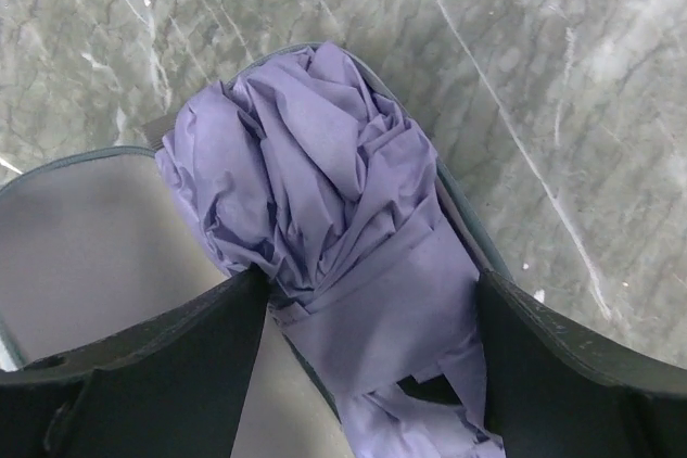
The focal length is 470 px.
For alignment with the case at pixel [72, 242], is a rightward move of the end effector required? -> No
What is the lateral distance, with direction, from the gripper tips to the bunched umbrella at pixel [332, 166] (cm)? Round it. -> Estimate: 1 centimeter to the left.
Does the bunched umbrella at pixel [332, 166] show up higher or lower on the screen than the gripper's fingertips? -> In the camera image, the bunched umbrella at pixel [332, 166] appears higher than the gripper's fingertips.
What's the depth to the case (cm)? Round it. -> The depth is 13 centimeters.
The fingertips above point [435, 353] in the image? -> Yes.
